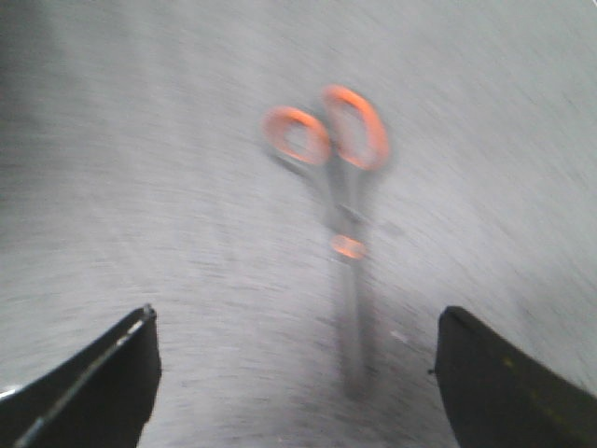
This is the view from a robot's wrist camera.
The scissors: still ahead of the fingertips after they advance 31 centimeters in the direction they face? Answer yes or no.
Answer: no
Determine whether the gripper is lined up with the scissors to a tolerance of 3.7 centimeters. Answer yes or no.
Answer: yes
